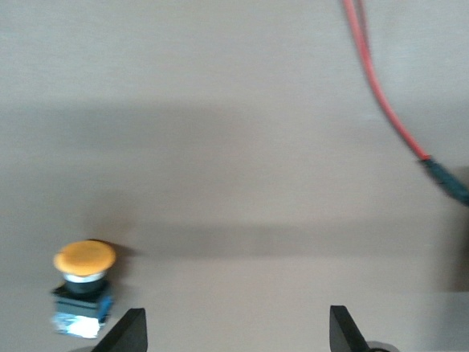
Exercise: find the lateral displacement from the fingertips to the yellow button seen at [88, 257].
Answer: left: 122 millimeters
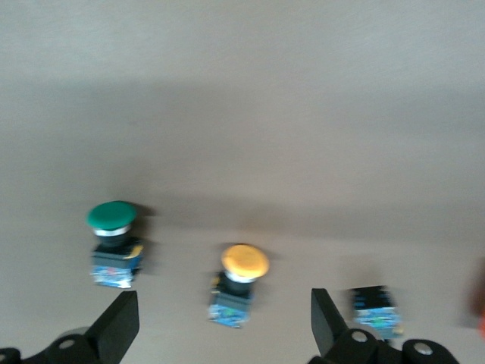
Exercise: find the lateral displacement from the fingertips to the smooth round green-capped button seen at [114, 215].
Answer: left: 104 millimeters
